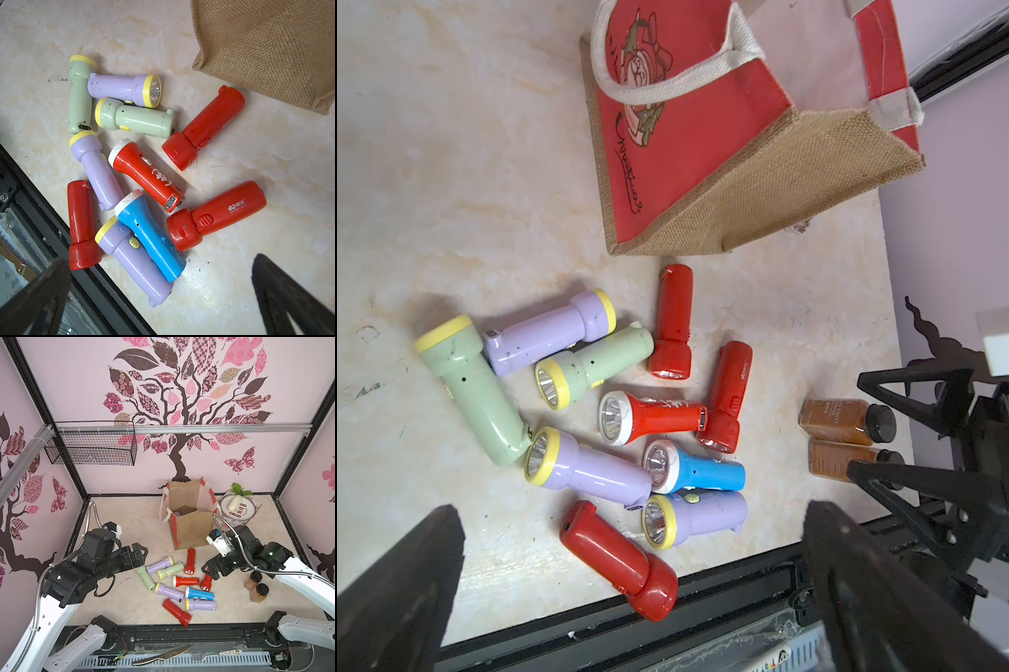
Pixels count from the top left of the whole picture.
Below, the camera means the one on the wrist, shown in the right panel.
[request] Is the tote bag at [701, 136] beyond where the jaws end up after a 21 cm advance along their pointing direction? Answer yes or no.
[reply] Yes
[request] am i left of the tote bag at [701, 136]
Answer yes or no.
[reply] Yes
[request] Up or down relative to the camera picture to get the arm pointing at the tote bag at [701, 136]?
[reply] Up
